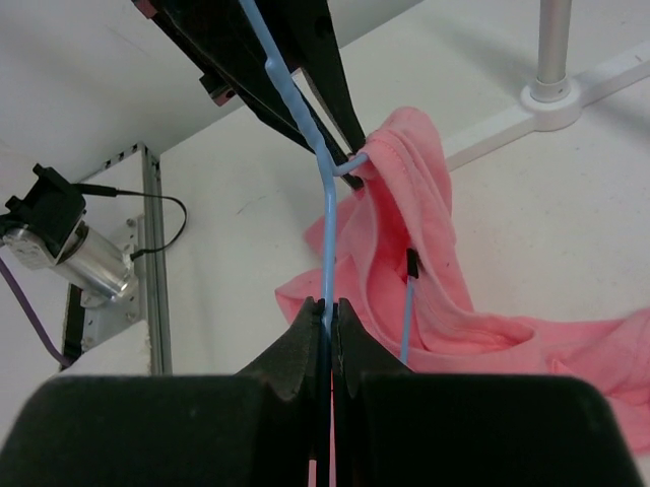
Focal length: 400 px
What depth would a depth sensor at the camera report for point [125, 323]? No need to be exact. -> It's roughly 460 mm from the lens.
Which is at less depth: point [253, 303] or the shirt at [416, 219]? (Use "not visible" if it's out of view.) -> That would be the shirt at [416, 219].
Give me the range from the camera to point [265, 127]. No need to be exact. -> About 624 mm from the camera.
